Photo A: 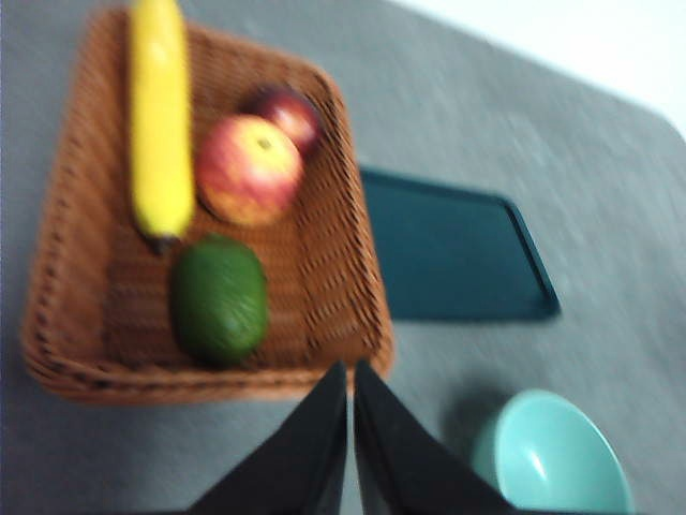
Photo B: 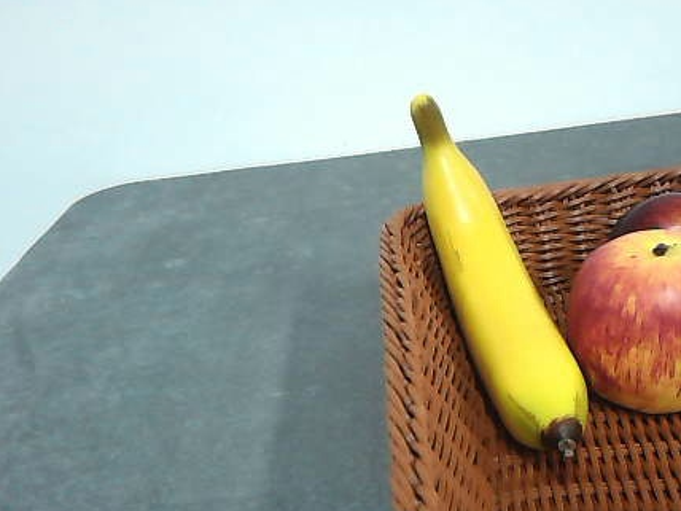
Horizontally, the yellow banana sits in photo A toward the left.
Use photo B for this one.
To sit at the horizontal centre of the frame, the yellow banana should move left.
